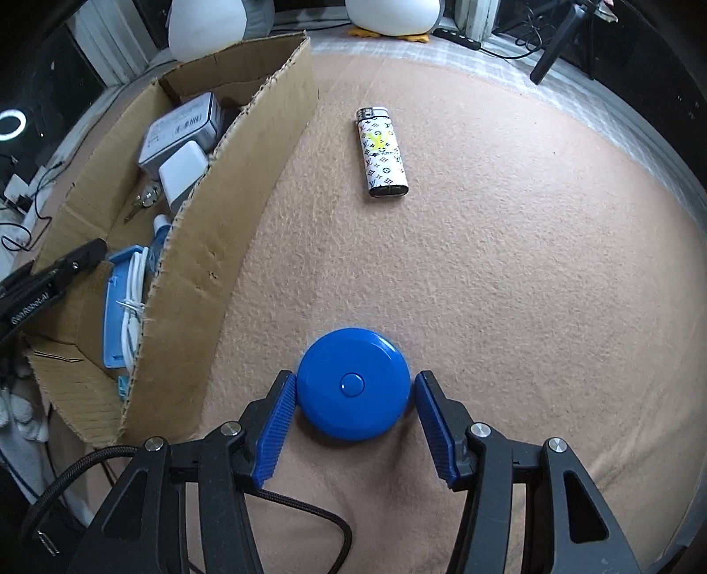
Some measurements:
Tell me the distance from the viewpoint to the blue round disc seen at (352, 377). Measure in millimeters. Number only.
108
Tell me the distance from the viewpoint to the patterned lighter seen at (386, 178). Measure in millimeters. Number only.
139
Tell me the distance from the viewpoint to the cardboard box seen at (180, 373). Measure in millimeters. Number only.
96
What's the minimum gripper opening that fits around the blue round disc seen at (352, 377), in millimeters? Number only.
48
